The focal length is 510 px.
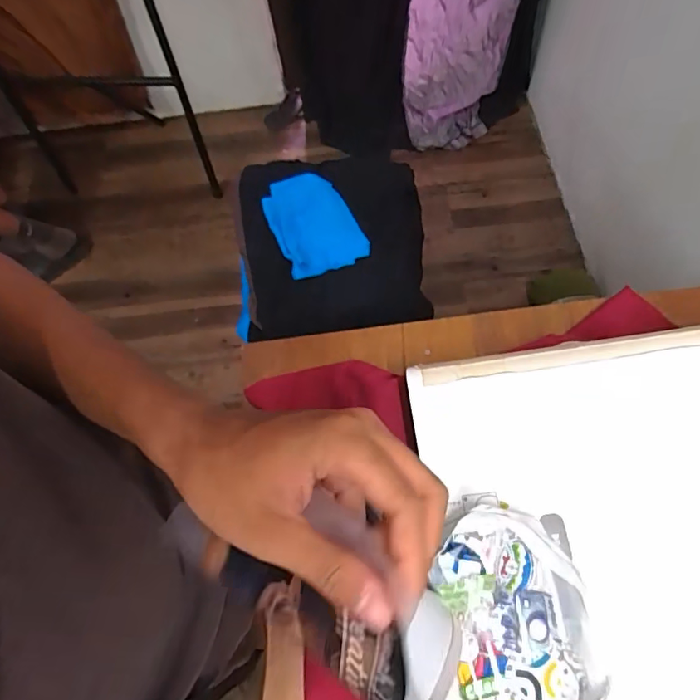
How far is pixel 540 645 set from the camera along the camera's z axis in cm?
45.7

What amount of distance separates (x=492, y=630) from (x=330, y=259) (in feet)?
2.471

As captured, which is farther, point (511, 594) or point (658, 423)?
point (658, 423)

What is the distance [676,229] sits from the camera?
1941mm

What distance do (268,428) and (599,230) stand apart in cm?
224.6

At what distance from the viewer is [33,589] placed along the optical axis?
246 millimetres

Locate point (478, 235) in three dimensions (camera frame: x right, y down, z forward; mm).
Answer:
(452, -403, 1772)

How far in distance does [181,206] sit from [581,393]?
5.502 feet

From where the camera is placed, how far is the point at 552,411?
57.1cm

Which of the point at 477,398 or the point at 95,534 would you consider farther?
the point at 477,398

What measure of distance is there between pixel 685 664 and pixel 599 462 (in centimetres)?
19.2

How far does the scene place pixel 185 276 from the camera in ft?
5.773

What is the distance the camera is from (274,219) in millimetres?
1079

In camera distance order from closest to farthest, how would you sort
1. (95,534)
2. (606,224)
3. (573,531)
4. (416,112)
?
(95,534)
(573,531)
(416,112)
(606,224)

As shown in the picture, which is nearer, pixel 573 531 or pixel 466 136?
pixel 573 531

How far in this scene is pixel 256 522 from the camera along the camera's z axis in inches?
9.16

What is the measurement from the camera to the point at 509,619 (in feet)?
1.544

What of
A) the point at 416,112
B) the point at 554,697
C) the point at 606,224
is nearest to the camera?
the point at 554,697

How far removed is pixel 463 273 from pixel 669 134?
2.963ft

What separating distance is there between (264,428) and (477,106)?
2.075m

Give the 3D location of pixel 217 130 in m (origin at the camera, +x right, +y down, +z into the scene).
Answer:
(-0.531, -0.877, 2.030)

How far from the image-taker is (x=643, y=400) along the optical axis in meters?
0.559

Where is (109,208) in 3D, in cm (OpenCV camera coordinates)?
(-90.4, -53.5, 192.3)
